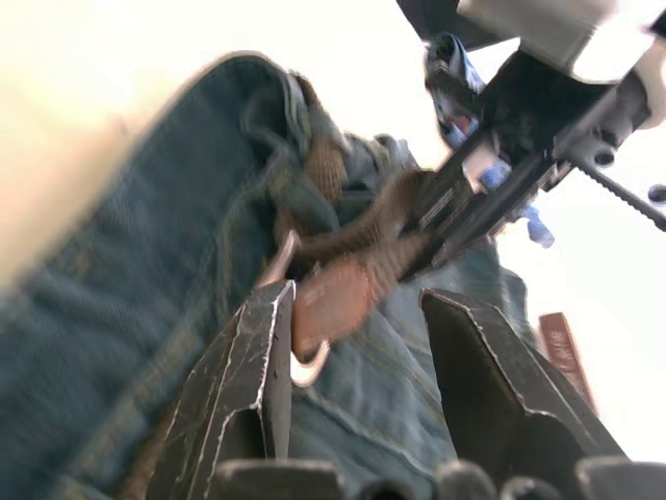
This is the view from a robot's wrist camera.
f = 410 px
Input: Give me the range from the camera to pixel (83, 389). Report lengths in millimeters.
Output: About 91 mm from the camera.
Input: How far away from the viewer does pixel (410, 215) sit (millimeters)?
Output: 168 mm from the camera.
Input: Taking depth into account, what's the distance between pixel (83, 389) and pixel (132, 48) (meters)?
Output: Straight line: 0.143 m.
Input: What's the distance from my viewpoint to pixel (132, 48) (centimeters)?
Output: The depth is 17.0 cm.
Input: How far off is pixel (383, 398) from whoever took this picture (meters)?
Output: Roughly 0.179 m from the viewpoint.
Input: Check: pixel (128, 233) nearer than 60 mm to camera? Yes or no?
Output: No.
